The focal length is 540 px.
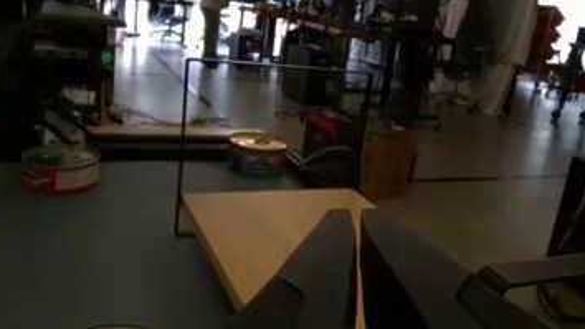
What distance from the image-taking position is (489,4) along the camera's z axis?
3.546m

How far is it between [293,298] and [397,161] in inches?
110.62

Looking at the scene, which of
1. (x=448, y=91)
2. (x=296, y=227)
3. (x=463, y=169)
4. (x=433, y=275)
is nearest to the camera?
(x=433, y=275)

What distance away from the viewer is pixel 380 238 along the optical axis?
8.9 cm

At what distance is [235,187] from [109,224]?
0.183 m

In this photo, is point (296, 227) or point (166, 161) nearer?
point (296, 227)

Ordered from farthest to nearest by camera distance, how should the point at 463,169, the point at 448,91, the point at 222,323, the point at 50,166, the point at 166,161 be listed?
1. the point at 448,91
2. the point at 463,169
3. the point at 166,161
4. the point at 50,166
5. the point at 222,323

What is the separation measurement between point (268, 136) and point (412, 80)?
3.159 metres

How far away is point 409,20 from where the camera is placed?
3589 mm

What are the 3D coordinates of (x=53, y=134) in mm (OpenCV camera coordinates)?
(-310, -39, 706)

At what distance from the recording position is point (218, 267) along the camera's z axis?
0.412 m

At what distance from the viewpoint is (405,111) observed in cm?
384.5

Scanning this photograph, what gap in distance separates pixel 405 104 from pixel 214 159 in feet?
10.535

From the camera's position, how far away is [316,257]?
82mm

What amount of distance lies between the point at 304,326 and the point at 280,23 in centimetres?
417.6

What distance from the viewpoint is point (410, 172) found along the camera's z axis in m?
2.938

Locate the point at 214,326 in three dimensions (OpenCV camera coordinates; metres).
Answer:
(-0.059, 0.121, 0.412)

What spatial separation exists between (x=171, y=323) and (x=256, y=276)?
74mm

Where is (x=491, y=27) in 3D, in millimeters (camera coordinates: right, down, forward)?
(1331, -915, 3538)

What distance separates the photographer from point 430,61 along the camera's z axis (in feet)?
12.251

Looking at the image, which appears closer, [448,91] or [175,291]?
[175,291]

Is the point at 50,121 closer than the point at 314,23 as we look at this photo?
Yes

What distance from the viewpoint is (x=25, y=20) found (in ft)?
1.638
